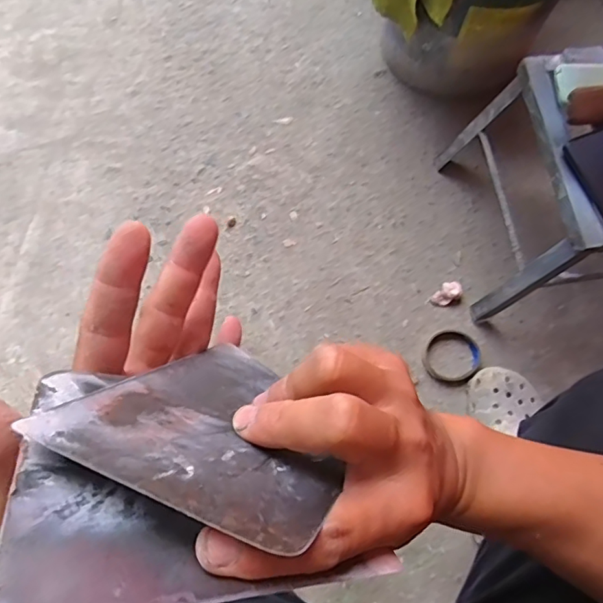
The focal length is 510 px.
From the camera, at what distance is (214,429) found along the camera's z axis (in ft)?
0.657

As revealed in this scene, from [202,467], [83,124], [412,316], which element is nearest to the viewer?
[202,467]

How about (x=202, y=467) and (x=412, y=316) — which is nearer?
(x=202, y=467)

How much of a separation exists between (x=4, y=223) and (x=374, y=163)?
65.0 centimetres

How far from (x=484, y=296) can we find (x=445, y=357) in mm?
123

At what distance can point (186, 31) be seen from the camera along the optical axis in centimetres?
97.7

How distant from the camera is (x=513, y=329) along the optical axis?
81.8 cm

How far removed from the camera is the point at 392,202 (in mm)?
884

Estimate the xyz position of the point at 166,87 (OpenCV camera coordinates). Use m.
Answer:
(-0.249, -0.395, 0.944)

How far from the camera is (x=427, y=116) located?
0.924 m

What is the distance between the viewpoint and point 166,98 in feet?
3.080

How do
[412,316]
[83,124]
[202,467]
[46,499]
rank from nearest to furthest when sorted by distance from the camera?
[46,499]
[202,467]
[412,316]
[83,124]

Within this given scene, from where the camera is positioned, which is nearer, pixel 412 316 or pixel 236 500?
pixel 236 500

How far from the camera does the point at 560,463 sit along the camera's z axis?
0.898 ft

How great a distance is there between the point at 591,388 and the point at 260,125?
73.7cm

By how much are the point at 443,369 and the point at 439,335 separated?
0.054m

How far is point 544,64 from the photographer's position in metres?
0.666

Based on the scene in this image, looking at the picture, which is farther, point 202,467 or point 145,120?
point 145,120

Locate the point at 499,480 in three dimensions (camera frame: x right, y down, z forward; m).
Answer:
(0.102, 0.092, 0.261)

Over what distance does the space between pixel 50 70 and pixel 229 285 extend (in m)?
0.547

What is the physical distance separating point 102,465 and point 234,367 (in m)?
0.110

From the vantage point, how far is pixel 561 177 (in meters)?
0.623

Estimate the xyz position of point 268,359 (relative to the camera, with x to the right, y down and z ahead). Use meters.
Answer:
(-0.053, 0.093, 0.814)
